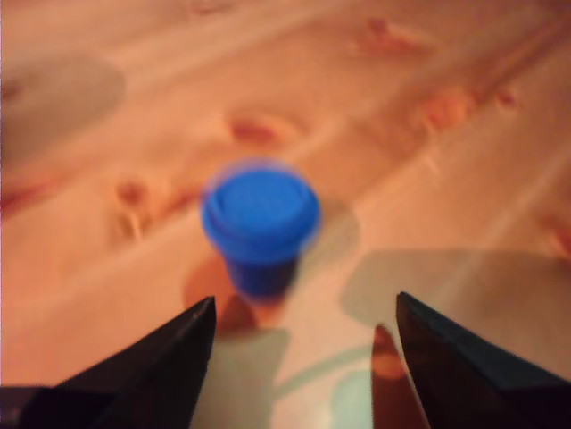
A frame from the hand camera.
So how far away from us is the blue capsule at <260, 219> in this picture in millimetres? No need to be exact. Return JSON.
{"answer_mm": 113}
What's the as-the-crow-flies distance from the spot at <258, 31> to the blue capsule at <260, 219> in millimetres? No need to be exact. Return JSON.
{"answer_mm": 208}
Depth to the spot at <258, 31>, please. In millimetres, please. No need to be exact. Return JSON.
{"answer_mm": 277}
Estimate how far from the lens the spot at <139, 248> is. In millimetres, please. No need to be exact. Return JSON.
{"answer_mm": 157}
